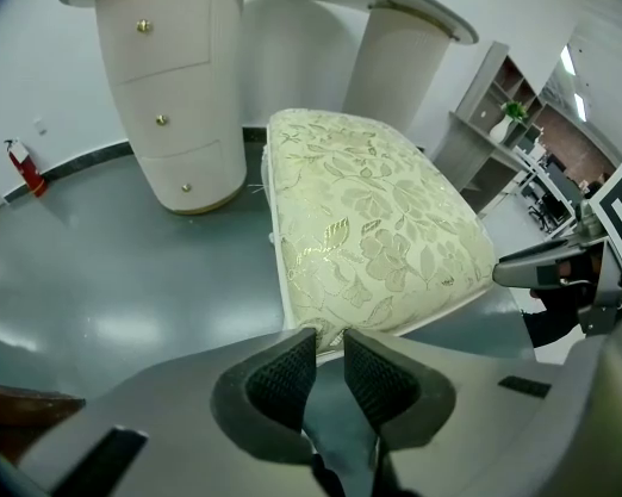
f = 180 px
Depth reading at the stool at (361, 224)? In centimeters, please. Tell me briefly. Roughly 14.1 centimeters from the viewpoint.
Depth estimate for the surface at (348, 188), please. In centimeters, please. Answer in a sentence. I'd estimate 15.6 centimeters.
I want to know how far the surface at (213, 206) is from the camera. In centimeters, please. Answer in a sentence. The camera is 62.1 centimeters from the surface at (213, 206).
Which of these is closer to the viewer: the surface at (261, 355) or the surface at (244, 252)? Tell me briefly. the surface at (261, 355)
